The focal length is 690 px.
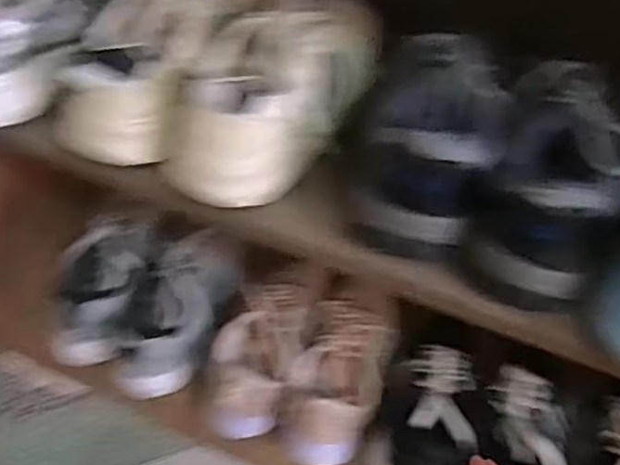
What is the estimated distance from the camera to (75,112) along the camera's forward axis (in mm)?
527

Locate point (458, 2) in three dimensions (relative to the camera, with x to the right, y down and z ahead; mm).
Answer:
(203, -313, 938)

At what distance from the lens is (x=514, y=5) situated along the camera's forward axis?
3.025 ft

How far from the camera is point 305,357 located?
2.532 ft

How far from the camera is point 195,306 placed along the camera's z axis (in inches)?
30.81

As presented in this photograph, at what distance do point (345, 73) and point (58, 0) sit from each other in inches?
9.17

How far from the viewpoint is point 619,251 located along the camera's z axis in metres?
0.450

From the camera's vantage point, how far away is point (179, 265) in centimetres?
81.1

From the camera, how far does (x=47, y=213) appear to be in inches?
34.23

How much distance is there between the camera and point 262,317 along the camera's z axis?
2.611 ft

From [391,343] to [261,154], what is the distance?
414mm

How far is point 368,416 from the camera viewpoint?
0.752 m

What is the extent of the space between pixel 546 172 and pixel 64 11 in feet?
1.262

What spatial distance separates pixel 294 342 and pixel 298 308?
0.045 m

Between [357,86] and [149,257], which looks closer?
[357,86]

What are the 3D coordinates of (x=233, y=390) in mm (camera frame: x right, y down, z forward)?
(-81, 166, 729)

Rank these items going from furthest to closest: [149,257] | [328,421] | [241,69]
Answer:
[149,257], [328,421], [241,69]

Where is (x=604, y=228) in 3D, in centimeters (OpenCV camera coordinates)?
(19.1, -0.3, 45.5)

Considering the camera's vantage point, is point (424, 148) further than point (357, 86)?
No

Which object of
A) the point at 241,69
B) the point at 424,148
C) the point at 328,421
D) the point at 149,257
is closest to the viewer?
the point at 424,148

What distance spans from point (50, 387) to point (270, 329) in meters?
0.336

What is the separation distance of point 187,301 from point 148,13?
359mm

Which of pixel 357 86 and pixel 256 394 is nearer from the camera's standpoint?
pixel 357 86
